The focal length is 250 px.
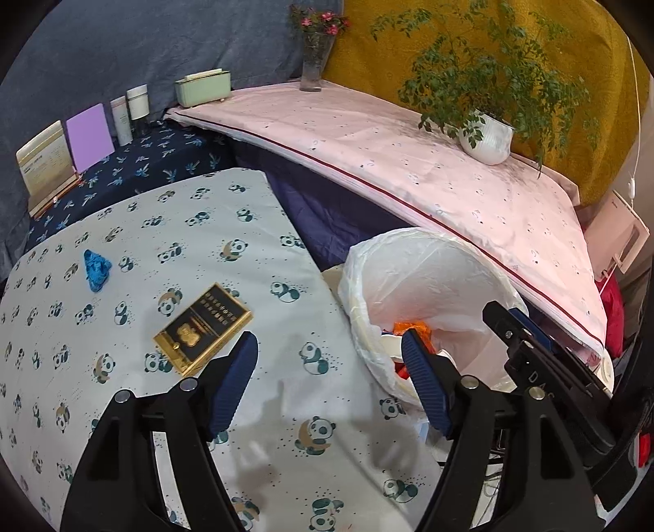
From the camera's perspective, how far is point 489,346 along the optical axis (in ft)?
0.96

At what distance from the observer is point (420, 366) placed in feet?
0.30

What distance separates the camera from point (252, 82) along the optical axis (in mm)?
864

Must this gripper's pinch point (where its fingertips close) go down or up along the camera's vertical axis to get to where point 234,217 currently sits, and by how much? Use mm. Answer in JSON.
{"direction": "up", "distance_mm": 102}

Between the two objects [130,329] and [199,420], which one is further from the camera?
[130,329]

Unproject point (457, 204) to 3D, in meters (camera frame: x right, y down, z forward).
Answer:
(0.213, -0.102, 0.366)

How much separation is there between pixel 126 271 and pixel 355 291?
0.958ft

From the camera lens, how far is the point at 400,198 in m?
0.36

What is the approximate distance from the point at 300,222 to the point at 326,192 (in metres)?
0.17

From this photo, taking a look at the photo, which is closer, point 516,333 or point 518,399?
point 518,399

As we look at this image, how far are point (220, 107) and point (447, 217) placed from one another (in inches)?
29.33

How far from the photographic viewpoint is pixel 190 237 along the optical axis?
0.986ft

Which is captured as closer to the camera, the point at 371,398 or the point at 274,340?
the point at 371,398

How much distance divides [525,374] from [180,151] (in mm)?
795

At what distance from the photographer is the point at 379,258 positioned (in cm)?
32.5

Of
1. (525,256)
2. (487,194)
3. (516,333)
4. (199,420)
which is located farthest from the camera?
(487,194)

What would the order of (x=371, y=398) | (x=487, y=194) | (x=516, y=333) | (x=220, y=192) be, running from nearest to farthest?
(x=516, y=333), (x=371, y=398), (x=220, y=192), (x=487, y=194)

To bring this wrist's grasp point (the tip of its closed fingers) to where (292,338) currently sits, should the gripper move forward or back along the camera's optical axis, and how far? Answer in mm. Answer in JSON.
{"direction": "forward", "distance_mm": 97}

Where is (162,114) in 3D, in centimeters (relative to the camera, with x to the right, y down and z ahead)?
(-63.8, -58.4, 68.2)

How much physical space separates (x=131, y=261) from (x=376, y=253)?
13.00 inches

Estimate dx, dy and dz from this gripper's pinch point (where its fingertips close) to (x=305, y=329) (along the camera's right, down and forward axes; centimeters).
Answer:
(-2.2, 2.6, 10.5)

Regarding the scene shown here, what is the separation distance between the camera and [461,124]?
0.52 meters

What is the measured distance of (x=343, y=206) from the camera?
2.069 feet

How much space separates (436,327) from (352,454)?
1.041 feet

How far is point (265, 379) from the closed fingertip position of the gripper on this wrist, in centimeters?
10.9

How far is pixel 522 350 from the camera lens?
9.3 centimetres

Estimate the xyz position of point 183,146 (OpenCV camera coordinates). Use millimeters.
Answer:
(-416, -344, 580)
